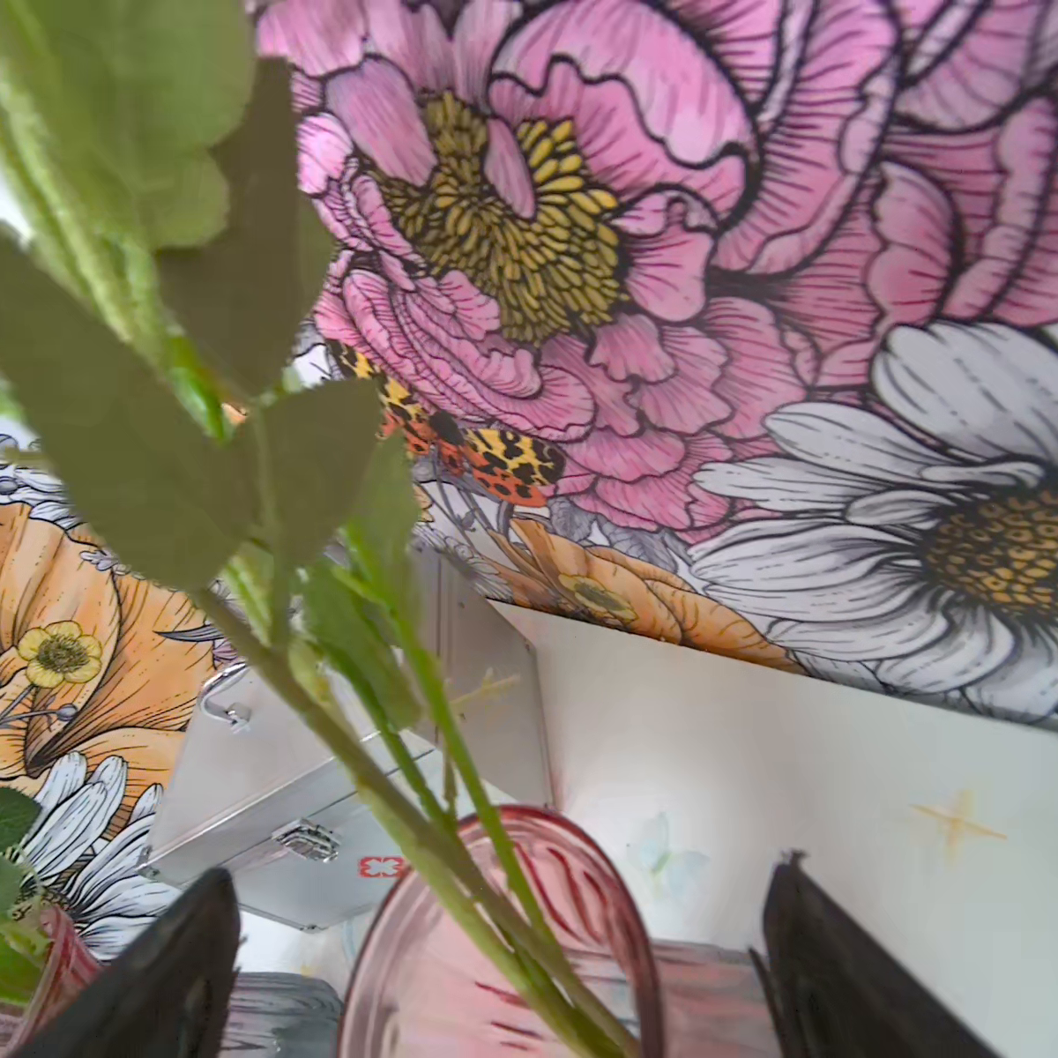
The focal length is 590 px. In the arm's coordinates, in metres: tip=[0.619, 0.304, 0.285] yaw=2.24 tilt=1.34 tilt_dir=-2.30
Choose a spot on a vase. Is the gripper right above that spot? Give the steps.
Vase: at (434, 1001)
Going straight down, the gripper lands at: (672, 983)
Error right in the picture ~ -0.082 m
Error up in the picture ~ 0.010 m (measured in the arm's xy plane; from this camera angle, the point appears below the landing spot)
Picture right, in the arm's axes = (cos(yaw), sin(yaw)) = (cos(2.24), sin(2.24)) = (-0.620, 0.784)
Picture up, in the arm's axes = (-sin(yaw), cos(yaw)) = (-0.784, -0.620)
Move = error right * picture right + error up * picture up = -0.082 * (-0.620, 0.784) + 0.010 * (-0.784, -0.620) = (0.043, -0.070) m
Target = tip + move = (0.619, 0.304) + (0.043, -0.070) = (0.662, 0.234) m
Distance to move = sqrt(0.043**2 + (-0.070)**2) = 0.082 m
Lined up (within 0.02 m)? 0.082 >= 0.02, so no
